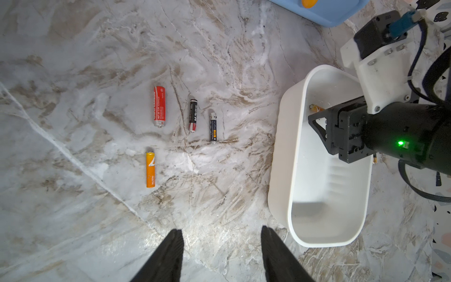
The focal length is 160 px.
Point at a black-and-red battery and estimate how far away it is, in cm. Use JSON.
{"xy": [192, 115], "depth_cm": 22.1}
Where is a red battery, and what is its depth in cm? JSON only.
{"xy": [159, 106], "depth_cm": 20.3}
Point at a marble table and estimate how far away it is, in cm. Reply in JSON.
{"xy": [73, 73], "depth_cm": 18.2}
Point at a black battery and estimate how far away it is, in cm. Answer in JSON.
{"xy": [213, 127], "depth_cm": 23.3}
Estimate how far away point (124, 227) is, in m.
0.20
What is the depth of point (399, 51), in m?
0.17
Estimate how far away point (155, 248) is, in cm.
21.3
